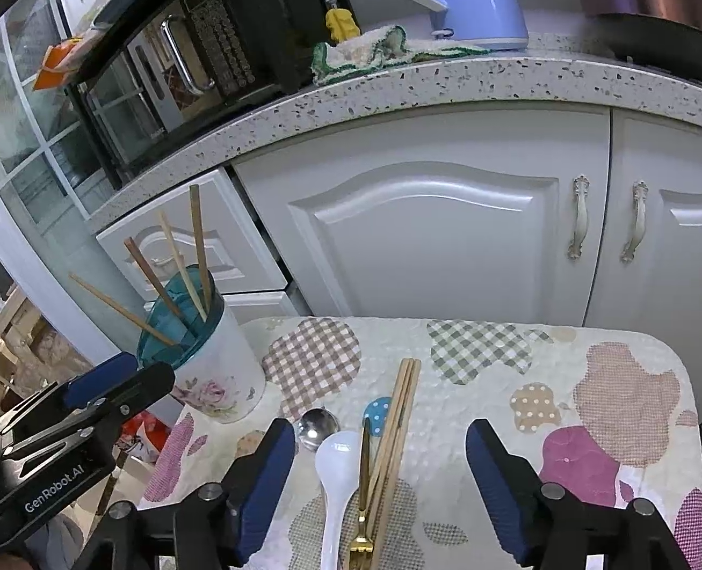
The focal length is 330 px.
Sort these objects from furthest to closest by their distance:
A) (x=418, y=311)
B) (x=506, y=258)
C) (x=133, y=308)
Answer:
(x=133, y=308) > (x=418, y=311) > (x=506, y=258)

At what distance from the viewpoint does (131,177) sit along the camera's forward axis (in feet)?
2.051

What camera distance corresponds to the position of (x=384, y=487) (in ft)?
0.759

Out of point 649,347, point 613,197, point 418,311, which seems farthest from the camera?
point 418,311

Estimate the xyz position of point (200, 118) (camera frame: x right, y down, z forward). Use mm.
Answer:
(-252, -288, 465)

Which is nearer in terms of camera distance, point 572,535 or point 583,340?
point 572,535

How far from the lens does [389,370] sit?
326 millimetres

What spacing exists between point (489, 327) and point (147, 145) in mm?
673

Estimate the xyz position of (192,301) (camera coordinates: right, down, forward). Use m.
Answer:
(-0.185, 0.014, 0.356)

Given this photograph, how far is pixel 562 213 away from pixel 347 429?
1.057 feet

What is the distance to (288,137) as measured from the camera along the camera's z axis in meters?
0.349

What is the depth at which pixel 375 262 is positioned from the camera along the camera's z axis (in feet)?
1.478

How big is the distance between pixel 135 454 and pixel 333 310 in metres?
0.873

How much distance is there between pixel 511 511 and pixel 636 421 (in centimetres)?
24.9

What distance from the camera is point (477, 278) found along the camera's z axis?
0.410m

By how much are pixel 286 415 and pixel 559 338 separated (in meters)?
0.295

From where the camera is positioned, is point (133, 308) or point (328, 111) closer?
point (328, 111)

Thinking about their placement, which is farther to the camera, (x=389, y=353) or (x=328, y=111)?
(x=389, y=353)

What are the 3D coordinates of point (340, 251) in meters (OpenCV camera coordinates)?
(-0.015, -0.047, 0.457)

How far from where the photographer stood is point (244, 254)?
48.5cm

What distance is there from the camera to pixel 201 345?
276mm

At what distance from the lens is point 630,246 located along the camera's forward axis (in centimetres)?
28.3

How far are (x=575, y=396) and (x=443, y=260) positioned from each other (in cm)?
23.2
